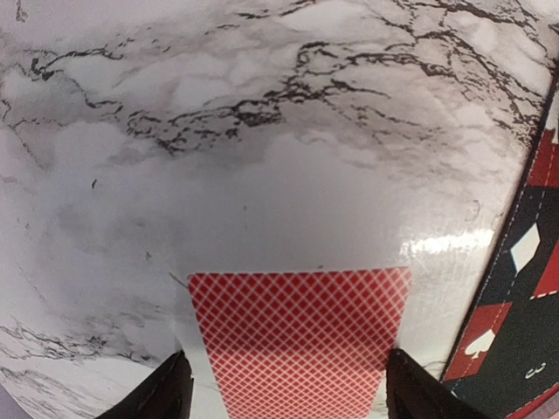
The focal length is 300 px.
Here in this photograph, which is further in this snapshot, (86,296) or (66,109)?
(86,296)

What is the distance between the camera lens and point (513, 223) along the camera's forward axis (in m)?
0.07

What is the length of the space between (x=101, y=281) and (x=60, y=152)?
41 mm

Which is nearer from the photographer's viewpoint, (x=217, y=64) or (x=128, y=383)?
(x=217, y=64)

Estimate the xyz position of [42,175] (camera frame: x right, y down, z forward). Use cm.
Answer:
(-6.9, -1.1, 6.4)

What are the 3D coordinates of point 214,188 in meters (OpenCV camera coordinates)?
(-0.016, -0.006, 0.066)

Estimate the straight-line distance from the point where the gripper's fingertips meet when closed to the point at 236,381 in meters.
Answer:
0.02

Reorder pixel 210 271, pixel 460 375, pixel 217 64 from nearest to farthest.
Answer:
pixel 217 64 → pixel 210 271 → pixel 460 375

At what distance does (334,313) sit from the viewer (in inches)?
3.21

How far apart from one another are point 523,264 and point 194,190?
0.331ft

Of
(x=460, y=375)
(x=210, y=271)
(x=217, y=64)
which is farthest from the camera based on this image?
(x=460, y=375)

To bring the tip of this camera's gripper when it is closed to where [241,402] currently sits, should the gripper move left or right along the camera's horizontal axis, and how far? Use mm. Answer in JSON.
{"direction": "left", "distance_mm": 19}

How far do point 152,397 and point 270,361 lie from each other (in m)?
0.04

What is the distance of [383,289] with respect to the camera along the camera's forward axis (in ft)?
0.26

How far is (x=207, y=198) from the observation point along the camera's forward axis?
68 mm

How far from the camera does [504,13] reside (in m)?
0.05

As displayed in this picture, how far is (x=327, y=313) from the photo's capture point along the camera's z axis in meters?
0.08

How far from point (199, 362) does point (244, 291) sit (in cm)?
4.0

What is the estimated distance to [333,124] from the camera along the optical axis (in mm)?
60

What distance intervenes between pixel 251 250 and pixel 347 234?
2.4 centimetres

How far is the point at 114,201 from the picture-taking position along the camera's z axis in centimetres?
6.8

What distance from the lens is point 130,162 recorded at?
6.4cm

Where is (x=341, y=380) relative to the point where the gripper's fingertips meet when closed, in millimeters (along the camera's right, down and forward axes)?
(19, 7, 2)

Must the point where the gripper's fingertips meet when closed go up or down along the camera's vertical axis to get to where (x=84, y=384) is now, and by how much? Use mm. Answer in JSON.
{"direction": "down", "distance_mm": 33}

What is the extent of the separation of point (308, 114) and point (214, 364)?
0.09 m

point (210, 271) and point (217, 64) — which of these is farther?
point (210, 271)

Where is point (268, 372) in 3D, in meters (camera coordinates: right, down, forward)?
(-0.006, 0.055, 0.094)
